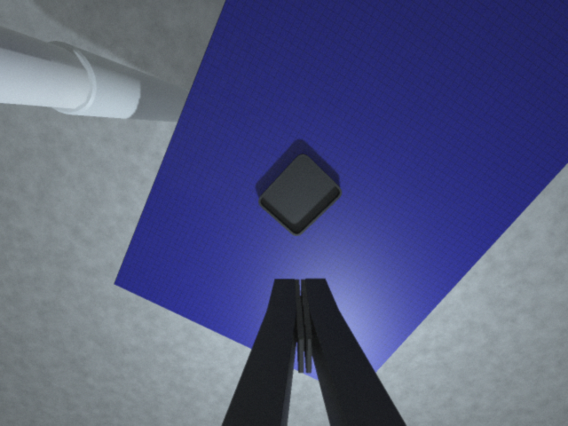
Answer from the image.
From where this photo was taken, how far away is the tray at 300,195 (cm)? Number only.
39.5
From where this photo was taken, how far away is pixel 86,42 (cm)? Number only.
100.8
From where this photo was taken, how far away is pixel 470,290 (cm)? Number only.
126.5
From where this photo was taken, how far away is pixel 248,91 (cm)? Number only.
35.6
